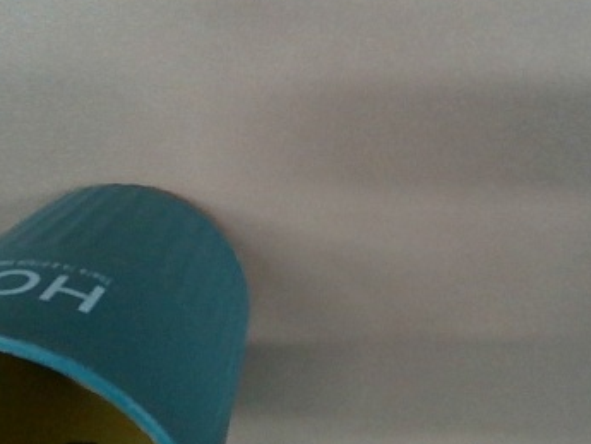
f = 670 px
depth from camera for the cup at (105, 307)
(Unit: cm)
That's 14 cm.
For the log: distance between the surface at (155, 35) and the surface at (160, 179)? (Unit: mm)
They're about 41 mm apart.
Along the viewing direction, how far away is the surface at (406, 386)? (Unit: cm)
That's 22 cm.
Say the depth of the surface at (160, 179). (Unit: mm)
Its depth is about 199 mm.
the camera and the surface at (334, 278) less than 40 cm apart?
yes
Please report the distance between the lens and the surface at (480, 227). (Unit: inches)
Estimated at 8 in.
